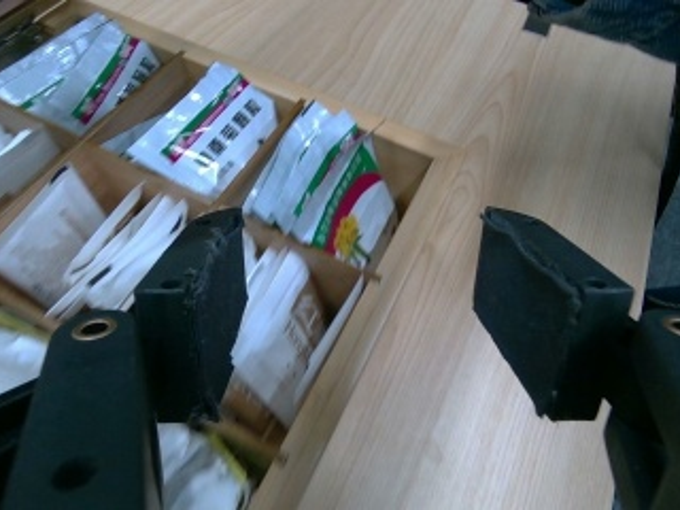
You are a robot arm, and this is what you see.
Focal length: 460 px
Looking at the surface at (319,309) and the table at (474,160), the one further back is the table at (474,160).
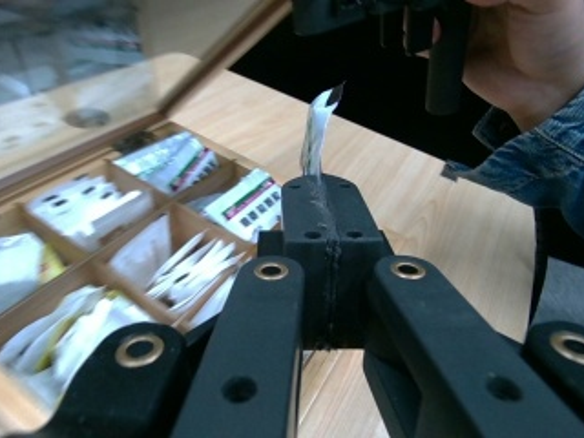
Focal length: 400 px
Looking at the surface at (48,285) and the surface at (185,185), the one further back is the surface at (185,185).
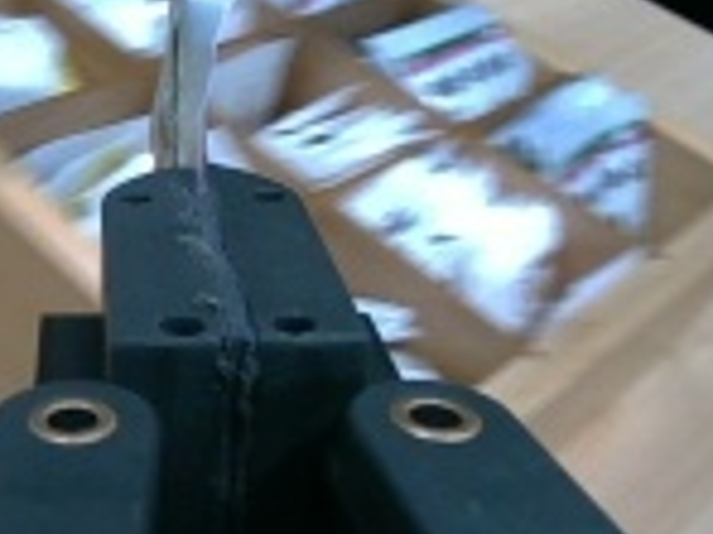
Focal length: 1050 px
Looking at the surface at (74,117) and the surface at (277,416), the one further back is the surface at (74,117).
